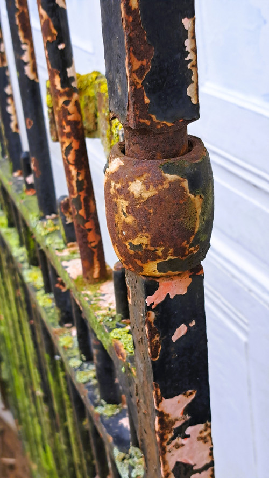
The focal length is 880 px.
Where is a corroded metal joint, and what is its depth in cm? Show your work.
Location: (160, 210)
Edge pixels: (157, 275), (162, 159)
Apparent size = sqrt((162 - 157)**2 + (275 - 159)**2) = 116 px
Physical size ~ 6.2 cm
Depth = focal length * physical size / apparent size = 880 * 6.2 / 116 = 47.0 cm
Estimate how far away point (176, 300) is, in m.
0.503
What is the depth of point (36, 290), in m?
0.882
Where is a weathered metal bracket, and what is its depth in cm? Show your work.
Location: (91, 111)
Edge pixels: (49, 80), (113, 145)
Apparent size = sqrt((113 - 49)**2 + (145 - 80)**2) = 91 px
Physical size ~ 6.4 cm
Depth = focal length * physical size / apparent size = 880 * 6.4 / 91 = 61.9 cm
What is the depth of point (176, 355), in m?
0.517
